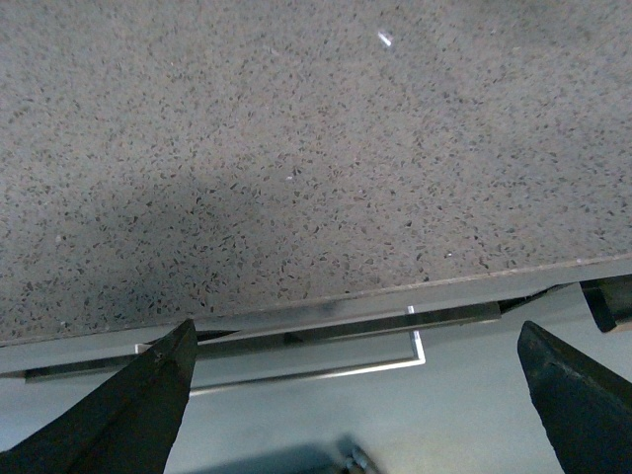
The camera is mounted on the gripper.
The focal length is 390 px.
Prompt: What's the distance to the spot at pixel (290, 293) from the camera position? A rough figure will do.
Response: 17 cm

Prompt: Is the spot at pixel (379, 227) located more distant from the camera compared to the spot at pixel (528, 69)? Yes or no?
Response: No

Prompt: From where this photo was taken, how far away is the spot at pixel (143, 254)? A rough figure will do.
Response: 18 cm

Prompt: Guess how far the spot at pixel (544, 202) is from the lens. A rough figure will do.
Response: 19 cm

